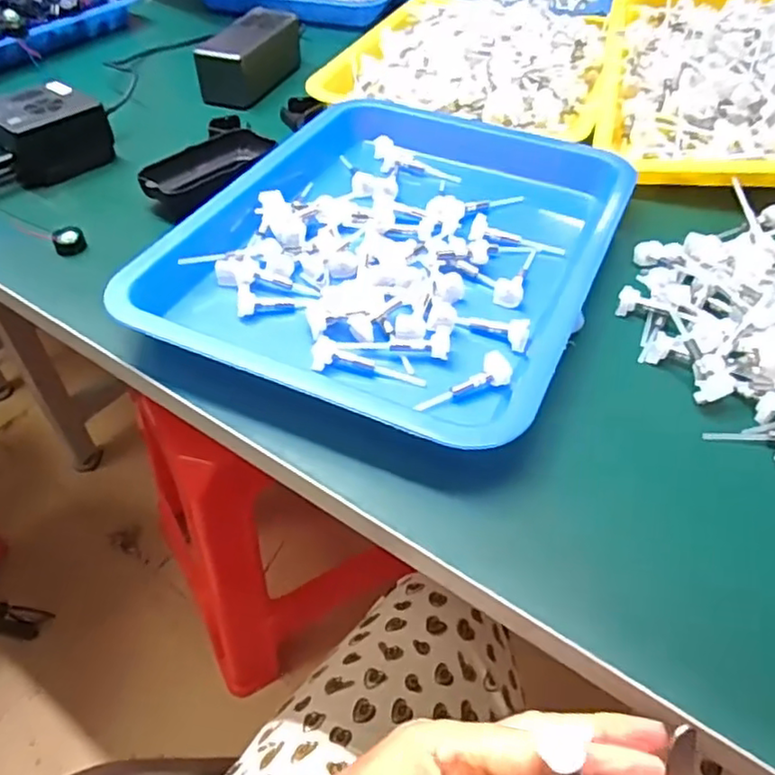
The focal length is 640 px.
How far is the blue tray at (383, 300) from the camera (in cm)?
44.9
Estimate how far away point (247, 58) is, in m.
0.61
